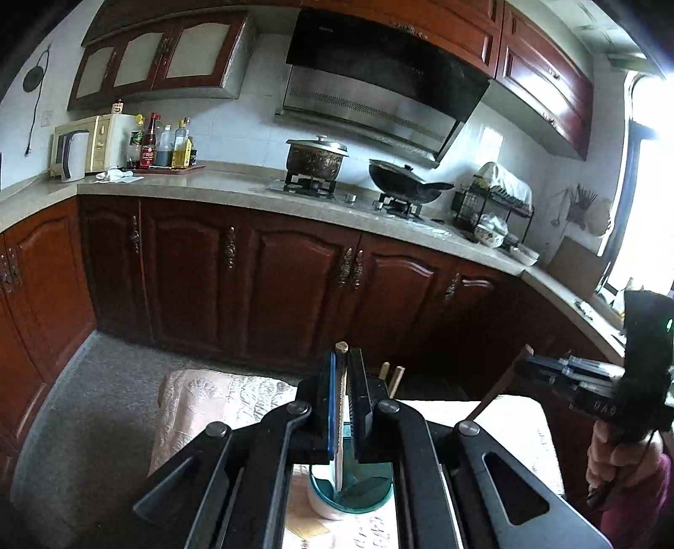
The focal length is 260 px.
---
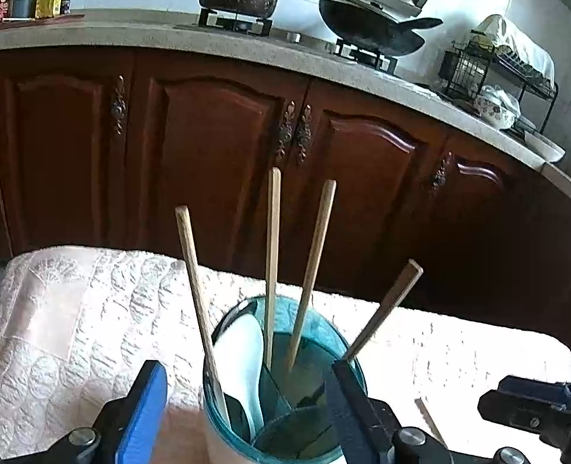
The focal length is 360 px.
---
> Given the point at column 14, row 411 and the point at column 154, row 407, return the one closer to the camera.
point at column 154, row 407
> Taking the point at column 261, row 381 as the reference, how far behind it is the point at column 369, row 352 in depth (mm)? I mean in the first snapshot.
677
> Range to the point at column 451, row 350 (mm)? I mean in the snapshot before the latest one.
1164
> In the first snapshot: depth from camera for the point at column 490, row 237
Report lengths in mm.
1055
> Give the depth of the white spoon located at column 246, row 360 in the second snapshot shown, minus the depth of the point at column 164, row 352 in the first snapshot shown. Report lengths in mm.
-809
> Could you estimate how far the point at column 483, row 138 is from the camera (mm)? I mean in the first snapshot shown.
1171
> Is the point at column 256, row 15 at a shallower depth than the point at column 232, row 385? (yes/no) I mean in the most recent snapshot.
No.
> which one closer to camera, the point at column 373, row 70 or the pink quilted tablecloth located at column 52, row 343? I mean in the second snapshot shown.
pink quilted tablecloth located at column 52, row 343
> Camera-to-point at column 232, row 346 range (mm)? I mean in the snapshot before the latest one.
1035
